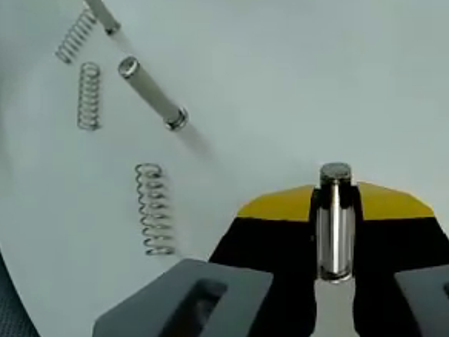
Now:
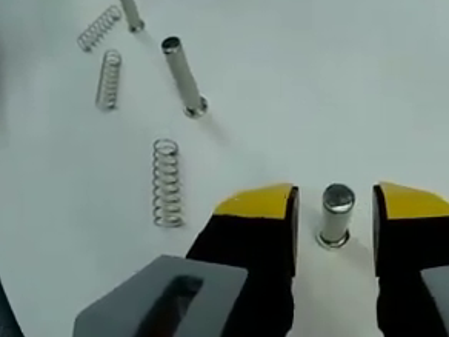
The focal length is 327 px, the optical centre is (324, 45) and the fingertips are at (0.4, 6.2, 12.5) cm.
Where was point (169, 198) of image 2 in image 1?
[158, 224]
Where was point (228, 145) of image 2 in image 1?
[210, 157]
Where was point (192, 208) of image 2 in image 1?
[181, 233]
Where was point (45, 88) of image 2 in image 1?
[33, 111]
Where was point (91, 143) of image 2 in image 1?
[79, 168]
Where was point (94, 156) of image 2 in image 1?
[84, 182]
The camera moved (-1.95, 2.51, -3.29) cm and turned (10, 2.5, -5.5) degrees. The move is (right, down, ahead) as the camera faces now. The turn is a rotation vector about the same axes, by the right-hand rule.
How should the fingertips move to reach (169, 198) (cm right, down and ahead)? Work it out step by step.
Same point in image 1: (158, 224)
Lens distortion: too large to triangulate
Estimated depth ≈ 15.2 cm
Right of the camera ≈ -8.6 cm
Down from the camera ≈ 8.5 cm
Offset = (right, down, depth) - fingertips = (-8.6, 8.5, 15.2) - (0.4, 6.2, 12.5) = (-9.0, 2.3, 2.7) cm
If I closed now, would that point be between the fingertips? no
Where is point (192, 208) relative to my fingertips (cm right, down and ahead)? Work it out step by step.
Same point in image 1: (181, 233)
Lens distortion: too large to triangulate
Estimated depth ≈ 14.9 cm
Right of the camera ≈ -7.0 cm
Down from the camera ≈ 8.7 cm
Offset = (right, down, depth) - fingertips = (-7.0, 8.7, 14.9) - (0.4, 6.2, 12.5) = (-7.4, 2.5, 2.4) cm
If I closed now, would that point be between the fingertips? no
